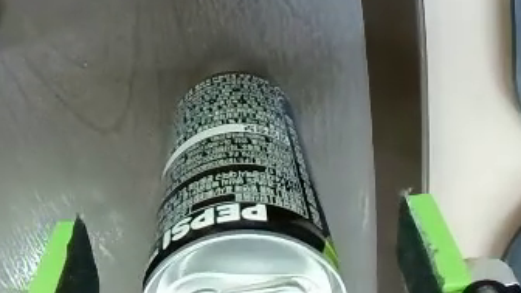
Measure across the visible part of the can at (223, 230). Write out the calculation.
Physical size ≈ 4.5 cm
Edge pixels: (152, 251), (319, 204)
Size in the image = √((319 − 152)² + (251 − 204)²) = 173 px
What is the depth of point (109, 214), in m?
0.26
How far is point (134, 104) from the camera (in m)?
0.24
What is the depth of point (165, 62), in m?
0.23
